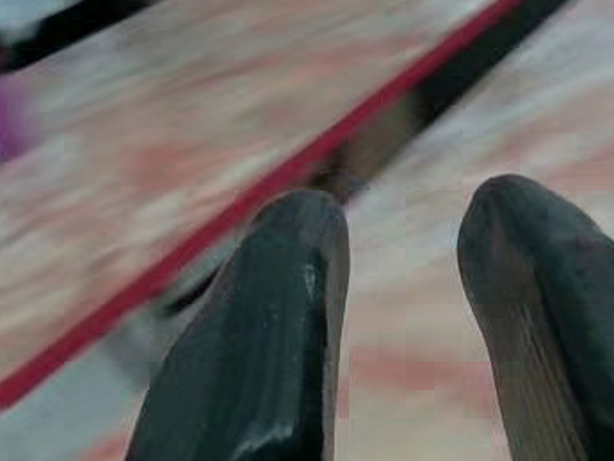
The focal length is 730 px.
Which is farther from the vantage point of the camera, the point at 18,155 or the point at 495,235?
the point at 18,155

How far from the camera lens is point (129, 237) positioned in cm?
52.6

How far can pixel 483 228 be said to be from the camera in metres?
0.095

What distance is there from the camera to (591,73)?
542 millimetres

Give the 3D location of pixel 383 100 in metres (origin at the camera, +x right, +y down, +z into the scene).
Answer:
(0.073, -0.126, 0.684)

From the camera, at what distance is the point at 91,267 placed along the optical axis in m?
0.503

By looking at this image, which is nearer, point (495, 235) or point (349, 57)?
point (495, 235)

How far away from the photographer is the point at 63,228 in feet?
1.893

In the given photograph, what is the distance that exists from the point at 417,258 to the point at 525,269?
0.317 meters

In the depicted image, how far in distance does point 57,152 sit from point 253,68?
243 millimetres

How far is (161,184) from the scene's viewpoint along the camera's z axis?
23.59 inches

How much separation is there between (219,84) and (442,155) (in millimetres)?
422

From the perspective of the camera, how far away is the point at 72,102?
0.943m

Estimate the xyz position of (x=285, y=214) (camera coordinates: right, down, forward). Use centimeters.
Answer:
(-0.3, -0.2, 8.8)

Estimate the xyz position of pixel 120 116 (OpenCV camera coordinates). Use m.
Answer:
(-0.216, -0.133, 0.841)

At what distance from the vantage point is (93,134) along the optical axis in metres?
0.815

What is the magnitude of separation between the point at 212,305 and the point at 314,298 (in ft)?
0.033

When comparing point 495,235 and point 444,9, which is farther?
point 444,9

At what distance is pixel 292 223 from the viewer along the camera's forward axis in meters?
0.085

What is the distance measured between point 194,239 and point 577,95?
0.973 feet

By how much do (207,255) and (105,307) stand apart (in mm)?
83
